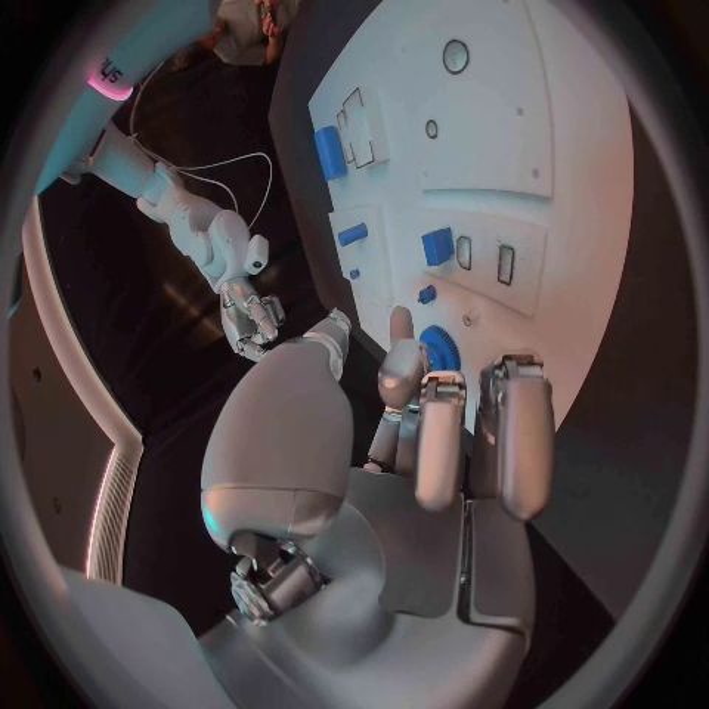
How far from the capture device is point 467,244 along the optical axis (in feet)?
0.46

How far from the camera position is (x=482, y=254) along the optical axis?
5.17 inches

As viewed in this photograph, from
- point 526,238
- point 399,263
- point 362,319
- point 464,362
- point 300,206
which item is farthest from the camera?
point 300,206

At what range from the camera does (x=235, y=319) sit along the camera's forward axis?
35.2cm

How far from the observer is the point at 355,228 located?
24.1cm

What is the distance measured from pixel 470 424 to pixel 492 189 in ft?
0.71

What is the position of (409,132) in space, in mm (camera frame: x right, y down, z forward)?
(47, -160, 136)

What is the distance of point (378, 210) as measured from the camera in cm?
22.0

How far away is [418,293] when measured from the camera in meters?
0.23

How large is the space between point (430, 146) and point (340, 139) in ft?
0.49

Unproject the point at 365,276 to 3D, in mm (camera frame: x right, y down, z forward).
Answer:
(13, -97, 305)

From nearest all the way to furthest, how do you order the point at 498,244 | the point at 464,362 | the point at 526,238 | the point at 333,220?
1. the point at 526,238
2. the point at 498,244
3. the point at 464,362
4. the point at 333,220

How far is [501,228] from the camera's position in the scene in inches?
4.25

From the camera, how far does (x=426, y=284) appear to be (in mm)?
213

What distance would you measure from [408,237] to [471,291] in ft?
0.28

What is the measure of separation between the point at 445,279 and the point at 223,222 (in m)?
0.37

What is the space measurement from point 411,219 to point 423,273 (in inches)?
1.94

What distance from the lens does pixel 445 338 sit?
21.3 centimetres

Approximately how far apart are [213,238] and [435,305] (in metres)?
0.37

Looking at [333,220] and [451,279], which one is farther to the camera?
[333,220]

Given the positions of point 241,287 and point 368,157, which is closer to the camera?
point 368,157

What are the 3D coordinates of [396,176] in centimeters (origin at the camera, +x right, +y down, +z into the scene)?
(4.1, -14.8, 17.7)

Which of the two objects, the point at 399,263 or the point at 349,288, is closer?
the point at 399,263
